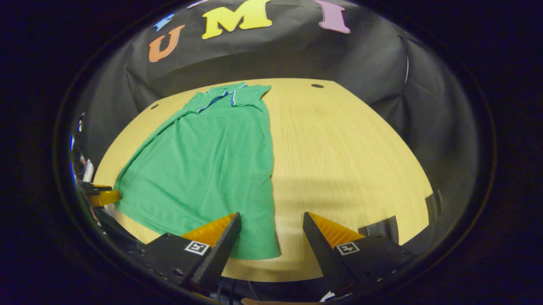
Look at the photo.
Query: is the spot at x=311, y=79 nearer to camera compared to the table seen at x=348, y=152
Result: No
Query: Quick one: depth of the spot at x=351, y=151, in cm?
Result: 23 cm
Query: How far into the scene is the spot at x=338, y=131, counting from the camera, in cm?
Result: 27 cm
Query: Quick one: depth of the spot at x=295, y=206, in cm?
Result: 17 cm
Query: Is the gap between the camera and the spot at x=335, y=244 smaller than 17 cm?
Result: Yes
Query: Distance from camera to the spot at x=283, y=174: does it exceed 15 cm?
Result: Yes
